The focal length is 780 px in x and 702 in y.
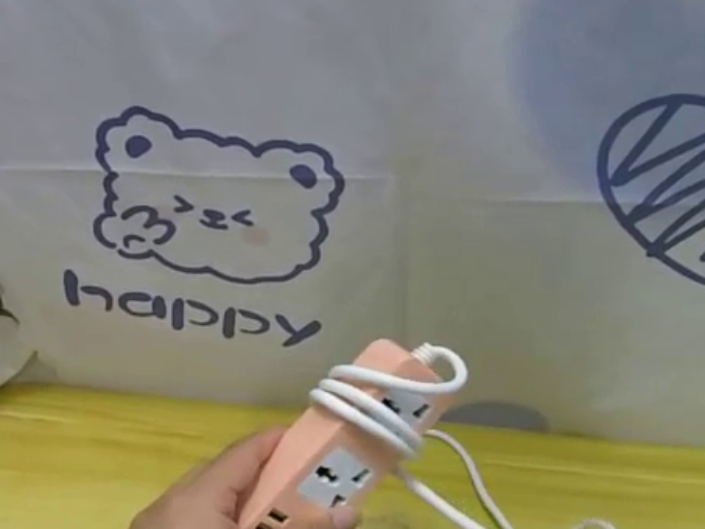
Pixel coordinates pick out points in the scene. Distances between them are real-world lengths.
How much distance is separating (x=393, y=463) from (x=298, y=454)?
0.175 feet

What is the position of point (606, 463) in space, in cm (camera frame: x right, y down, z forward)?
(23.0, 20.0, 68.3)

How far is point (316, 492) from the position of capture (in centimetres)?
39.6

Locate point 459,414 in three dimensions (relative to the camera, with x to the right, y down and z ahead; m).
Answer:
(0.103, 0.159, 0.732)

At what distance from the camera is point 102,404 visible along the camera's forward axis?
2.474 feet

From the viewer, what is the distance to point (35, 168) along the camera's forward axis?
0.570m

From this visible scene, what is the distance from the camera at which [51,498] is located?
654 millimetres

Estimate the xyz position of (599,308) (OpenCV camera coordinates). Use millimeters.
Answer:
(194, 38, 596)

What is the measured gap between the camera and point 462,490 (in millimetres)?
644

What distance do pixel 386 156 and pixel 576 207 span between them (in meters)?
0.135

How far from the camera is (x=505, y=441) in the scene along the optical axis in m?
0.717

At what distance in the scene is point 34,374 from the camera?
0.764 m

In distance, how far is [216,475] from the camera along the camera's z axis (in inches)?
14.87

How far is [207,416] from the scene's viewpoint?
0.740m

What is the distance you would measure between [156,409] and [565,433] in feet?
1.264
